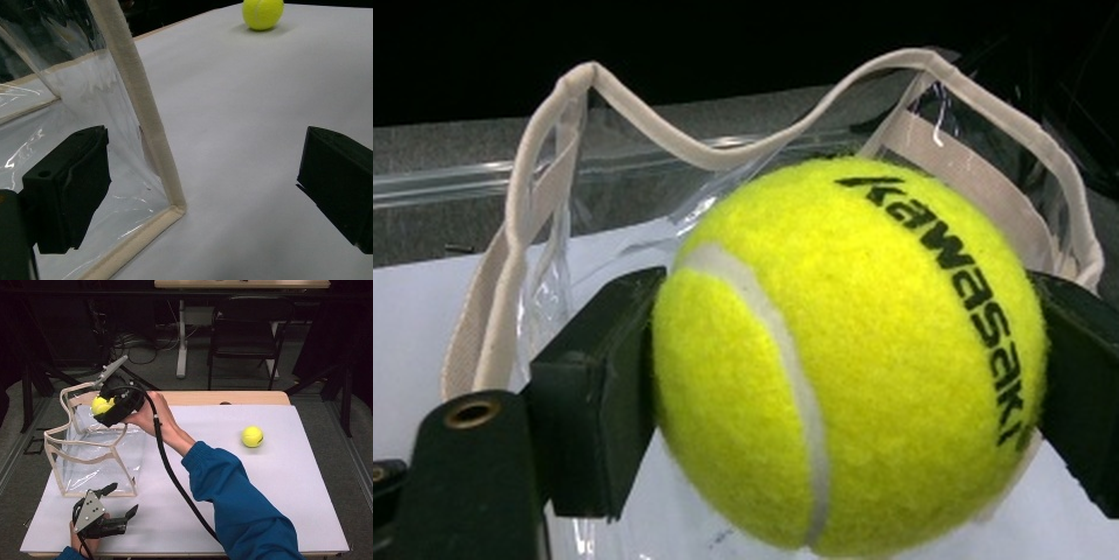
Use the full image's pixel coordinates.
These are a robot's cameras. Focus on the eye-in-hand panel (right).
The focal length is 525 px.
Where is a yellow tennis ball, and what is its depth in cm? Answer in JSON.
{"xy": [851, 354], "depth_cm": 5.2}
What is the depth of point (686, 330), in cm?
6.1
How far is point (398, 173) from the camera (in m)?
1.195
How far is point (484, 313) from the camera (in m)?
0.172
